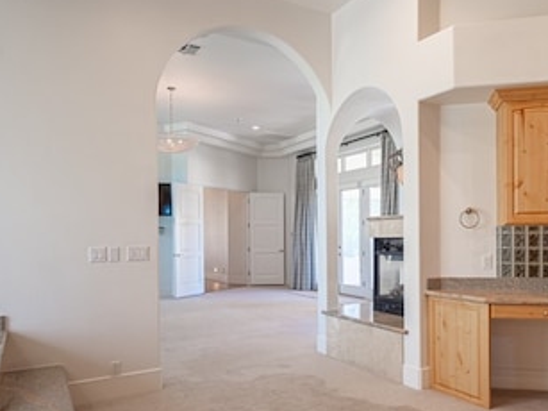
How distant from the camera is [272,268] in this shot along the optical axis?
35.0ft

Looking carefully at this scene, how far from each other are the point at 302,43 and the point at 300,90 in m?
2.57

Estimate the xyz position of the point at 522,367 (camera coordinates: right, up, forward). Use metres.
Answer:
(2.01, -1.31, 3.47)

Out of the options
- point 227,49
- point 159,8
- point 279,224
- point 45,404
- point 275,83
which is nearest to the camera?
point 45,404

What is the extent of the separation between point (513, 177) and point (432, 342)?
141 cm

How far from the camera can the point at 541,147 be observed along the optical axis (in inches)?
129

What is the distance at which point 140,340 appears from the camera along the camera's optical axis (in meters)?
3.59

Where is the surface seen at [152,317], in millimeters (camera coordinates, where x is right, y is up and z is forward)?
(-928, -889, 3649)

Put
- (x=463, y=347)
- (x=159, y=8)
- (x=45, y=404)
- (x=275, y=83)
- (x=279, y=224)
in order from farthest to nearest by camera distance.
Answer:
(x=279, y=224)
(x=275, y=83)
(x=159, y=8)
(x=463, y=347)
(x=45, y=404)

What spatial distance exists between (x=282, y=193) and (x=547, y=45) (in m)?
7.87

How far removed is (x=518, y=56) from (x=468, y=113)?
58 centimetres

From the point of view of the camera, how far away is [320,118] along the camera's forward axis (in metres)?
4.76

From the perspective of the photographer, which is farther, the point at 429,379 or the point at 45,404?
the point at 429,379

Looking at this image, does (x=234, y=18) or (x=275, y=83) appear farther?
(x=275, y=83)

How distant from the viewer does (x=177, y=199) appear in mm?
9233

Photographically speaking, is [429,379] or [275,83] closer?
[429,379]

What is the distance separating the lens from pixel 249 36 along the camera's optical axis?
451 centimetres

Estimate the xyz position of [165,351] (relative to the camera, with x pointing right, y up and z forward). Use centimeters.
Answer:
(-112, -156, 488)

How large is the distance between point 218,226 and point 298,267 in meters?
2.21

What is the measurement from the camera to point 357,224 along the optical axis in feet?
29.3

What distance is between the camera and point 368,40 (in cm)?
419

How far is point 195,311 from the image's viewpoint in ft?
24.4

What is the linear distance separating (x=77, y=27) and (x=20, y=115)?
0.76m
